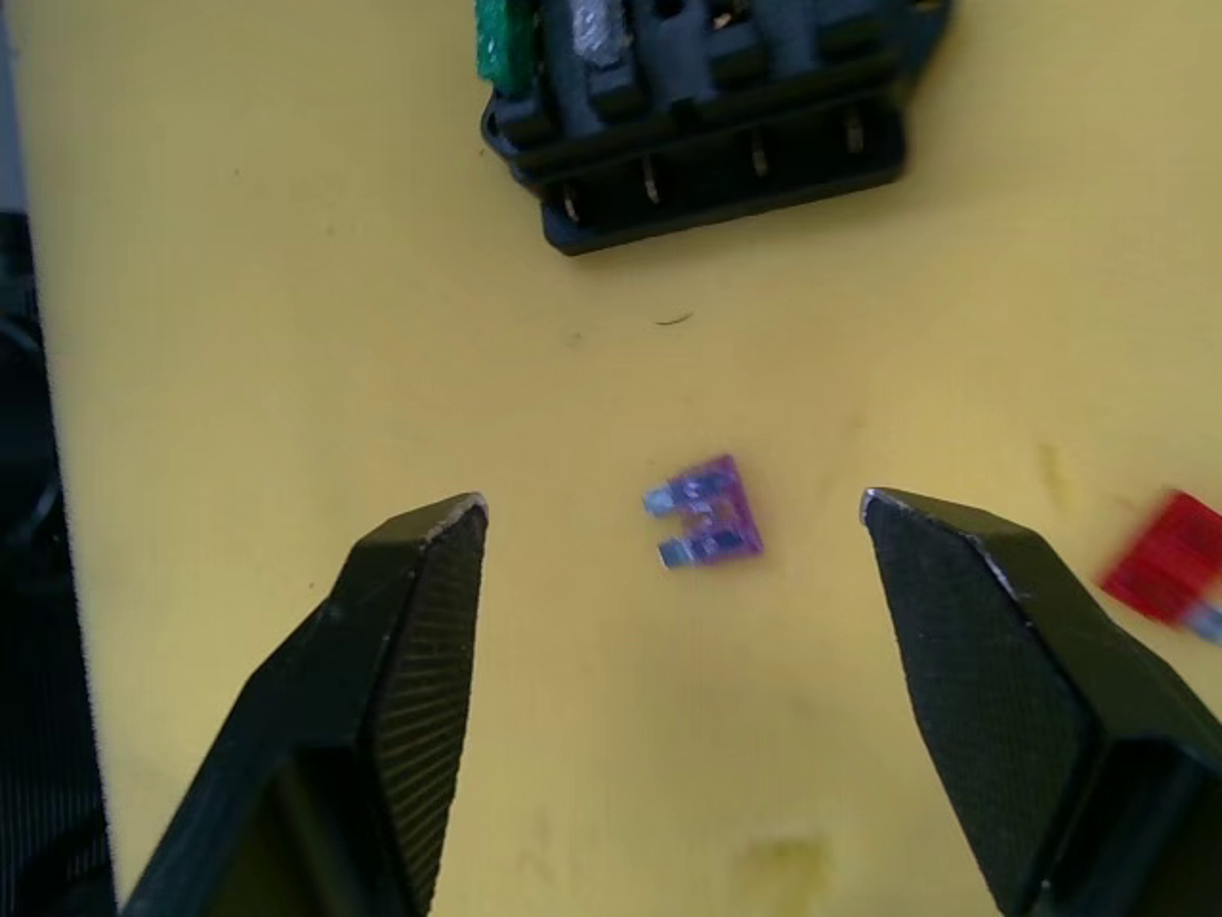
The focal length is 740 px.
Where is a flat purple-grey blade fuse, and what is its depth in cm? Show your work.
Location: (711, 514)
Edges: (686, 471), (715, 562)
Span in the image = sqrt((715 - 686)^2 + (562 - 471)^2) = 96 px
Real span: about 1.7 cm
Distance = focal length * real span / span in the image = 740 * 1.7 / 96 = 13.1 cm
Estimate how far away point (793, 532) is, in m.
0.130
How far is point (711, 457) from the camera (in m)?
0.135
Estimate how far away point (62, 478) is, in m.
0.185
